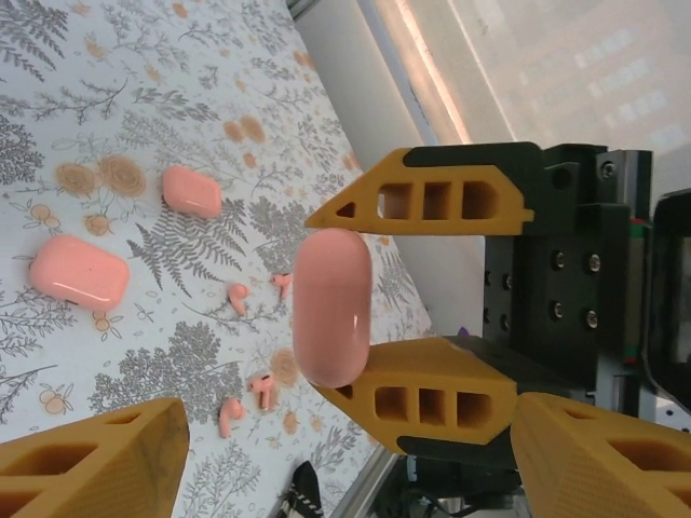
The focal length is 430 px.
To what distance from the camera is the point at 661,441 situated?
0.232ft

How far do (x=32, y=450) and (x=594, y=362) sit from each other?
13.0cm

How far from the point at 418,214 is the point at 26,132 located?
1.090ft

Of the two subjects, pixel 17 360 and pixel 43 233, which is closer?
pixel 17 360

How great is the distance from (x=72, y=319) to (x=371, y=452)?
1.167ft

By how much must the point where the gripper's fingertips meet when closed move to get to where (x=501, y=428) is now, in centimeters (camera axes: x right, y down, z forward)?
(4.4, 1.3, 2.6)

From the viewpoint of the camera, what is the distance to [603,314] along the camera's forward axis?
0.378 feet

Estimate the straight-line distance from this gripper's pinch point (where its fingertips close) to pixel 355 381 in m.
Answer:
0.03

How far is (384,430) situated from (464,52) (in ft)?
2.50

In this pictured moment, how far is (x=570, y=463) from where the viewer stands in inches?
3.00

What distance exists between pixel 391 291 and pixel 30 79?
1.697ft

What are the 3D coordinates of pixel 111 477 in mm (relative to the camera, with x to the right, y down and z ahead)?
(-38, 36, 69)

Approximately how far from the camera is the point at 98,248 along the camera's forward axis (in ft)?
1.01

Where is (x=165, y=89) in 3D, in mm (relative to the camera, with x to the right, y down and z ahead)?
(-186, -181, 447)

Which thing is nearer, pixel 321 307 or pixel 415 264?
pixel 321 307

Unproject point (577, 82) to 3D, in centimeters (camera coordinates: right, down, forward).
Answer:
(37.7, -28.2, 67.1)

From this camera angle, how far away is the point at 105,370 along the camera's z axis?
29.8cm

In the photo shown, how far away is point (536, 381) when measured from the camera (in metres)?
0.12

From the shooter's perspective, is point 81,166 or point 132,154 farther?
point 132,154

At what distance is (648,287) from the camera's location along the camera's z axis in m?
0.12

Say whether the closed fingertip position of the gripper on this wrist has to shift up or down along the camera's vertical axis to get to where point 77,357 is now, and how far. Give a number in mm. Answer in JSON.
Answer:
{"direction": "down", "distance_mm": 33}

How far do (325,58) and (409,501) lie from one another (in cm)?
77.8

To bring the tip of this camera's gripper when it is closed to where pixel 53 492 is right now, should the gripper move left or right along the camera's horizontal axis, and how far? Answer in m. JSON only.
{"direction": "left", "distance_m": 0.044}

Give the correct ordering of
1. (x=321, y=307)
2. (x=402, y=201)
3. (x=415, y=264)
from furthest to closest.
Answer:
(x=415, y=264)
(x=402, y=201)
(x=321, y=307)

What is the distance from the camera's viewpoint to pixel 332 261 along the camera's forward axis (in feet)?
0.35

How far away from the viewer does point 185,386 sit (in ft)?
1.12

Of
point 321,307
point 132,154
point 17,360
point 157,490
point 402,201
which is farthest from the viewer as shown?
point 132,154
